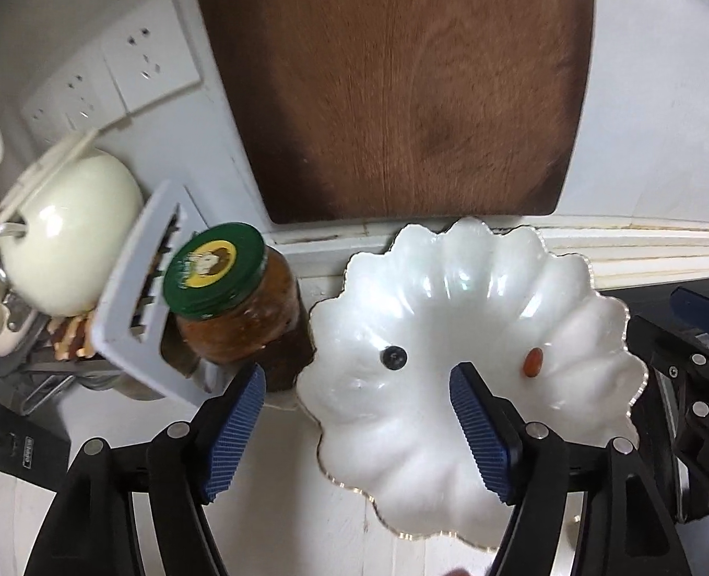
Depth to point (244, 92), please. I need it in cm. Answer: 19 cm
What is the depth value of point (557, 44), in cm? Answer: 14 cm
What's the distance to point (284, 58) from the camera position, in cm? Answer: 17 cm
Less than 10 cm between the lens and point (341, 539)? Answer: no
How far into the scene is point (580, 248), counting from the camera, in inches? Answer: 12 in
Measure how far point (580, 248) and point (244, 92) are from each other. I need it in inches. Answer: 15 in
